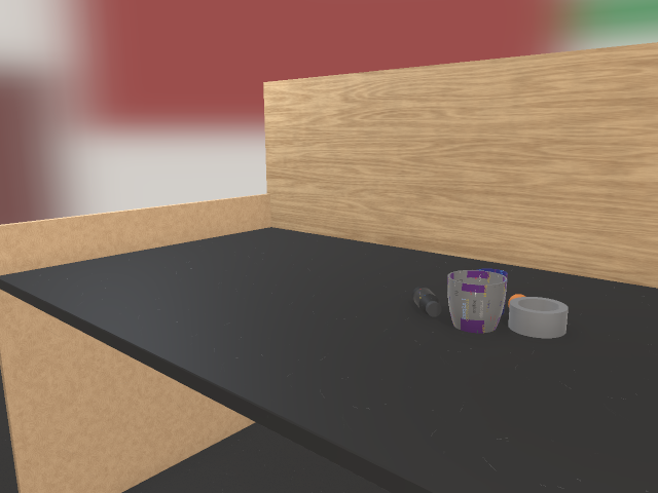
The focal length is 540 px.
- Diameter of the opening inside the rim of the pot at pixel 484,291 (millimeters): 105 mm
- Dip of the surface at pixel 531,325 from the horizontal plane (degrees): 90 deg
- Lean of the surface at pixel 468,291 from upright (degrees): 1 deg
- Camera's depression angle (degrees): 12 deg
